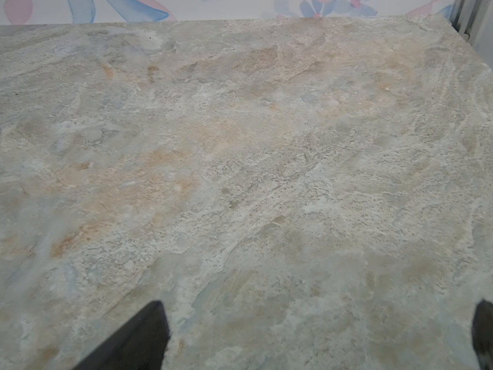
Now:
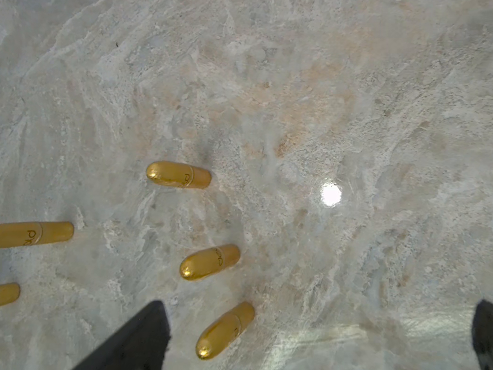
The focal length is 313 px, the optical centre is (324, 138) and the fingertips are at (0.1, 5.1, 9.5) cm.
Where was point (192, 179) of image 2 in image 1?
out of view
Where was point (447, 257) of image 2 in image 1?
out of view
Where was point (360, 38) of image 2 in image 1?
[221, 129]
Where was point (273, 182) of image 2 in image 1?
[23, 298]
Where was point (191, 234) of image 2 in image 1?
out of view
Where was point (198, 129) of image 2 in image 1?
out of view
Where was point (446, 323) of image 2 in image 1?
out of view
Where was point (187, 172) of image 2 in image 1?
out of view
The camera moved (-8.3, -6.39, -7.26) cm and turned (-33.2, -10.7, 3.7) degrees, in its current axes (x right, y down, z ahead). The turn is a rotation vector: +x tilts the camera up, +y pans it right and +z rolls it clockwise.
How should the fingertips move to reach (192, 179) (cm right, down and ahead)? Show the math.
Match in image 1: out of view, so can't triangulate
Depth by eye ≈ 27.6 cm
Right of the camera ≈ -11.6 cm
Down from the camera ≈ 3.3 cm
From the fingertips = (right, down, depth) - fingertips = (-11.6, 3.3, 27.6) - (0.1, 5.1, 9.5) = (-11.7, -1.8, 18.1) cm
Between the fingers? no
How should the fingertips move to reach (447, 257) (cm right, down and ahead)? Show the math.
Match in image 1: out of view, so can't triangulate
Depth by eye ≈ 26.4 cm
Right of the camera ≈ 10.4 cm
Down from the camera ≈ 9.4 cm
From the fingertips = (right, down, depth) - fingertips = (10.4, 9.4, 26.4) - (0.1, 5.1, 9.5) = (10.3, 4.3, 16.9) cm
Between the fingers? no
